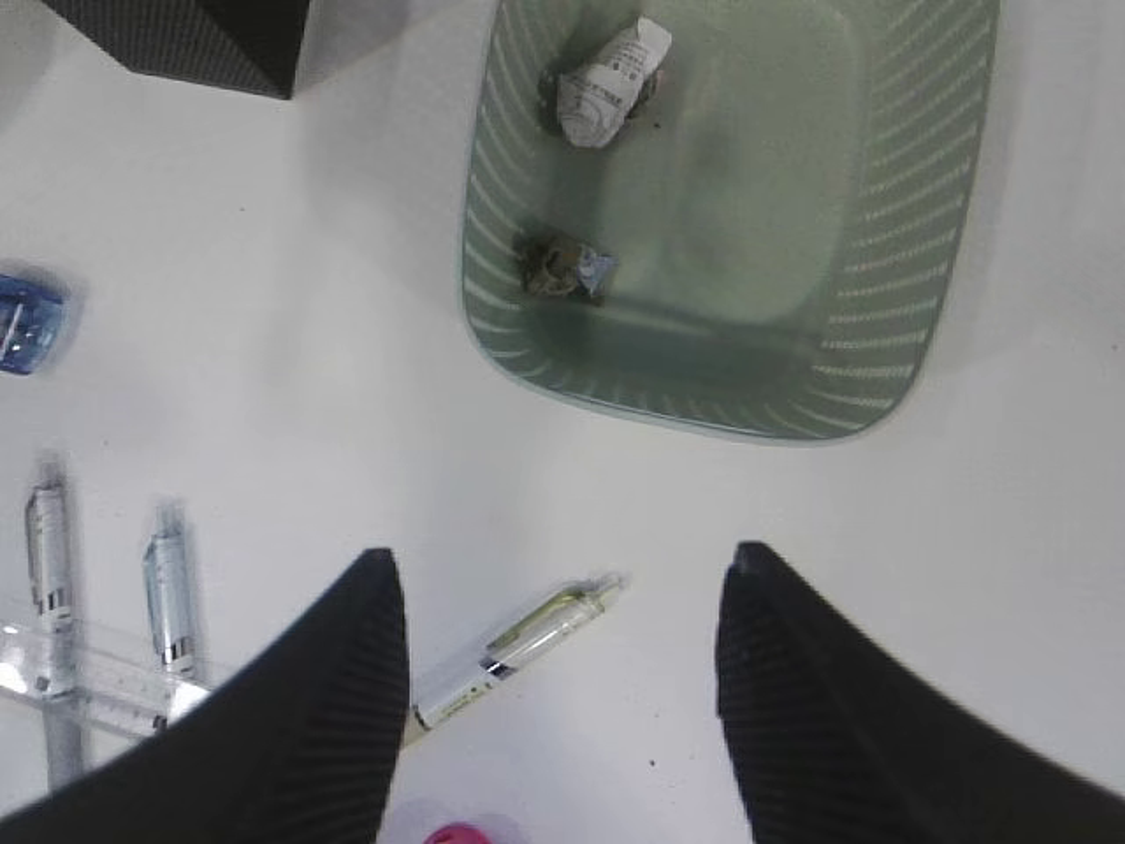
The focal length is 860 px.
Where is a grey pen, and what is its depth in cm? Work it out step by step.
Position in the image: (166, 554)
Edges: (160, 511), (177, 674)
Apparent span = √((177 − 160)² + (674 − 511)²) = 164 px
True span ≈ 6.5 cm
Depth = focal length × true span / apparent span = 860 × 6.5 / 164 = 34.1 cm
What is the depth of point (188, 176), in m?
0.366
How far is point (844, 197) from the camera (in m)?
0.351
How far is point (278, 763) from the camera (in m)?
0.068
